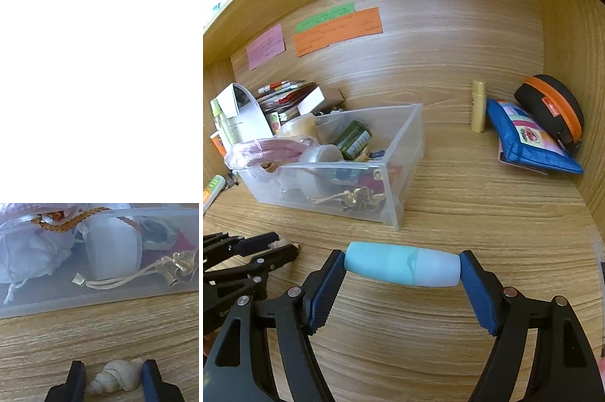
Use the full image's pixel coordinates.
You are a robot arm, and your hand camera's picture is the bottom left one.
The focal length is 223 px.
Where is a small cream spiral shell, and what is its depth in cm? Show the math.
Location: (115, 376)
Edge pixels: (114, 359), (117, 391)
Apparent span = sqrt((117 - 114)^2 + (391 - 359)^2) = 32 px
Actual span ≈ 1.9 cm
Depth = focal length * actual span / apparent span = 223 * 1.9 / 32 = 13.2 cm
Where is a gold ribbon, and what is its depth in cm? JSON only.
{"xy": [187, 267], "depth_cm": 15.2}
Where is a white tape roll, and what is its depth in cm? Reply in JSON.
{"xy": [112, 247], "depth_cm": 12.6}
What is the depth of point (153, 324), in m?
0.16
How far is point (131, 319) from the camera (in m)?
0.16
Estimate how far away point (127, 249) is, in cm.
13.0
